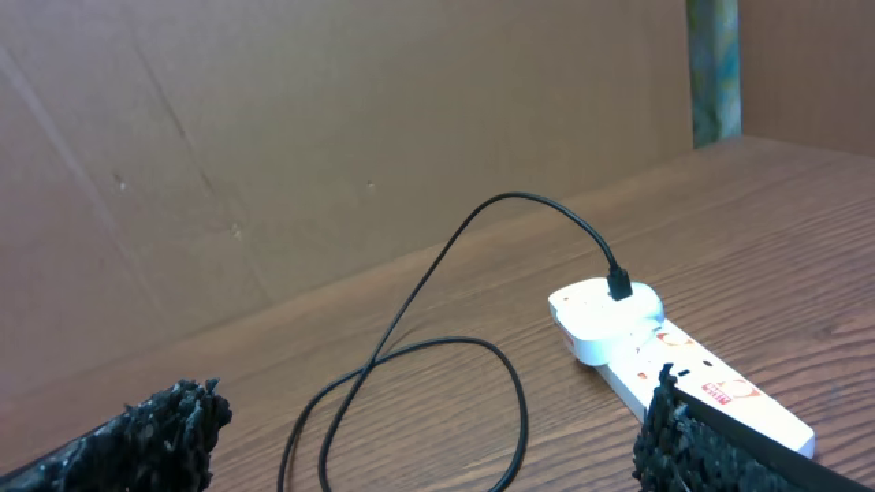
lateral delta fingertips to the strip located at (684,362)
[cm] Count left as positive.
-16
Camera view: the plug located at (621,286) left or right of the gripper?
right
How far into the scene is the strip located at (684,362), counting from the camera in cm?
29
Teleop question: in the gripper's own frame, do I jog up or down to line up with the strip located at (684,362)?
down
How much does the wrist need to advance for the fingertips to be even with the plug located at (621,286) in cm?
20
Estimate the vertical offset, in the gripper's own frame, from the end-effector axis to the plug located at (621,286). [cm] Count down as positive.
8
